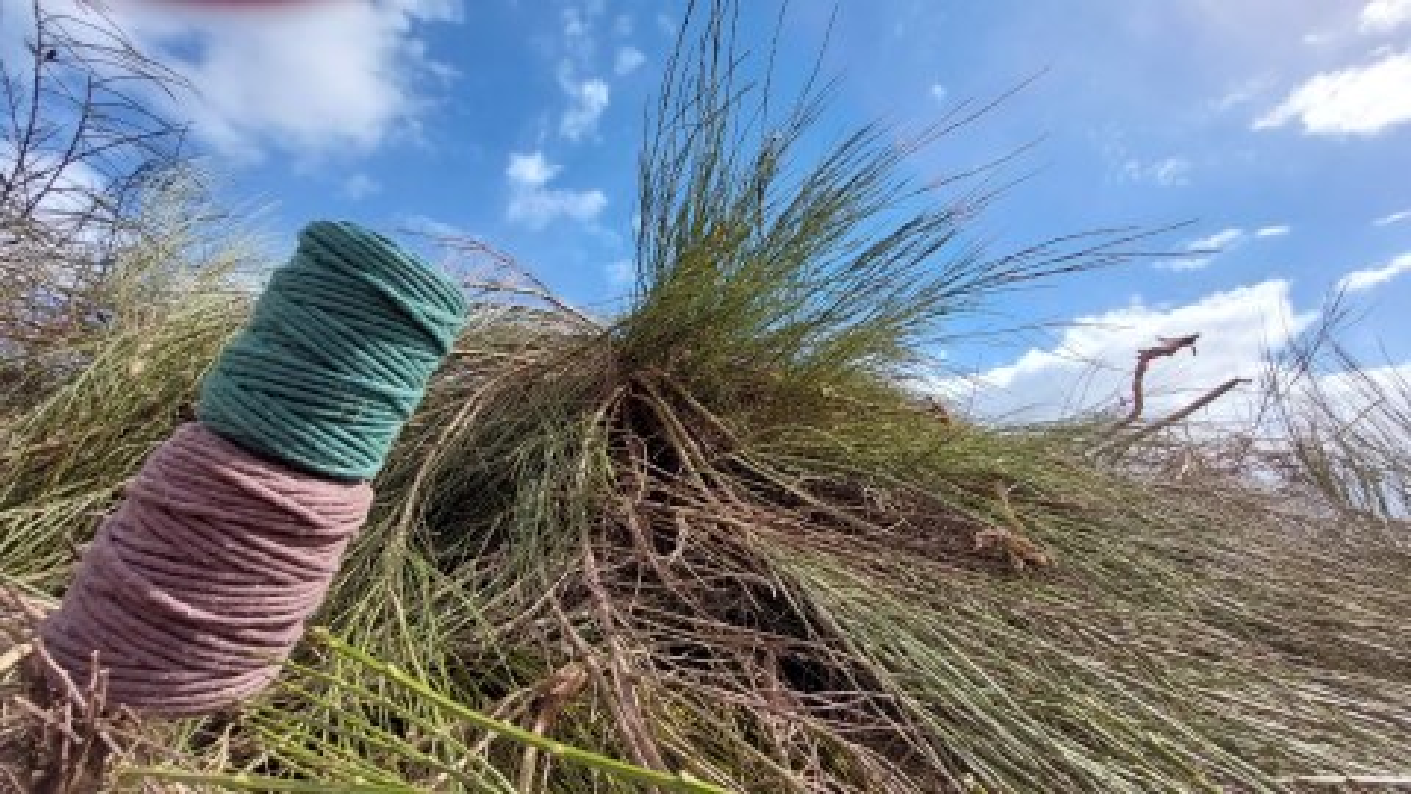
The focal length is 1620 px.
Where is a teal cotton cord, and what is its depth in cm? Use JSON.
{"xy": [333, 354], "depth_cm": 67.5}
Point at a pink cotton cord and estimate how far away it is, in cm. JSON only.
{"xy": [204, 577], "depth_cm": 65.8}
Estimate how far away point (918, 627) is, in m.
0.855
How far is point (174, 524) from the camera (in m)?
0.660
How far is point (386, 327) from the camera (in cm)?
68.2
